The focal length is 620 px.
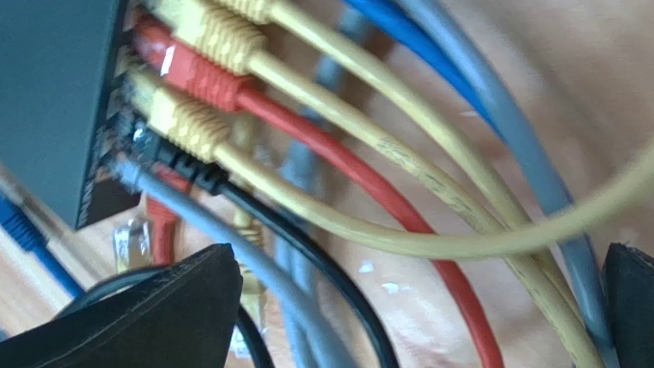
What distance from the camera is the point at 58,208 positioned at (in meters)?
0.221

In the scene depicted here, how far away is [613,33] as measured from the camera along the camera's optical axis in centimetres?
13.5

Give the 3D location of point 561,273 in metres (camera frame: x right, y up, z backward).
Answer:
(0.056, -0.021, -0.142)

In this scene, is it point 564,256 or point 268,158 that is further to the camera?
point 268,158

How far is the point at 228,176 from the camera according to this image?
18.9 centimetres

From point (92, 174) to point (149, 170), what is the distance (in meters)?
0.022

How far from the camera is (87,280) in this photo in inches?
11.23

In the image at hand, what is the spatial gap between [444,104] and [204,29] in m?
0.063

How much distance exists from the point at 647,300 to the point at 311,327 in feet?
0.341

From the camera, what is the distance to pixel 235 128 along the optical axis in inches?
7.12

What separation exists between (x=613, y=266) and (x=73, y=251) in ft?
0.747

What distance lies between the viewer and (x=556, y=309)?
0.136 m

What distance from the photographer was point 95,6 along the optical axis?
0.586ft

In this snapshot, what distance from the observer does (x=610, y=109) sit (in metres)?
0.142

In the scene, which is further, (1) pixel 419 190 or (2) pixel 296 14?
(1) pixel 419 190

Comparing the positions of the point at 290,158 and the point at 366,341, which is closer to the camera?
the point at 290,158

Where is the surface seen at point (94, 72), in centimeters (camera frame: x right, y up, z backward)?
(-6.5, 3.2, -18.8)

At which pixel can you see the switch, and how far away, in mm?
[8, 0], 197 mm
